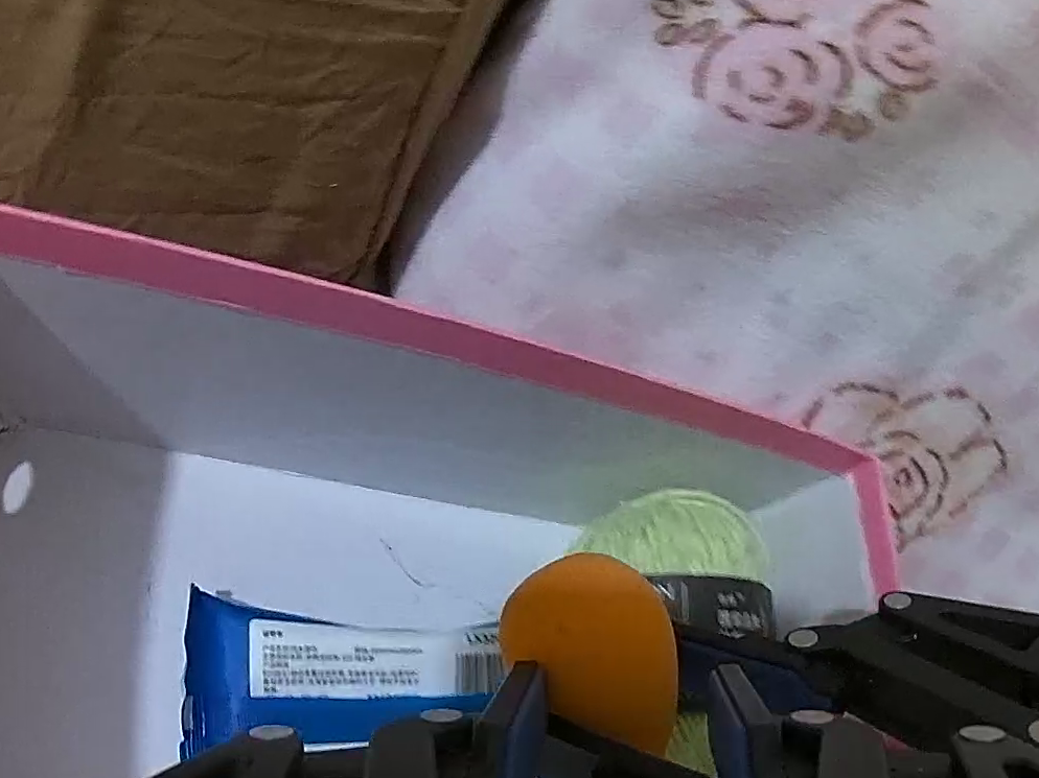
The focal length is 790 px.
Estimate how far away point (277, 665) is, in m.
0.195
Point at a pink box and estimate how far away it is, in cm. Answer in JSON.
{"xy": [122, 420], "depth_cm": 18.9}
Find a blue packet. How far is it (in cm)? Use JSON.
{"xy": [256, 665], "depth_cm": 19.2}
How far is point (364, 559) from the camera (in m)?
0.243
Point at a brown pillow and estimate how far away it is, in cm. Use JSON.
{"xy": [215, 52], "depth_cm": 12.8}
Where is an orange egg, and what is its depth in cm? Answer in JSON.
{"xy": [587, 617], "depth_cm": 15.6}
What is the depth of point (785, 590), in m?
0.271
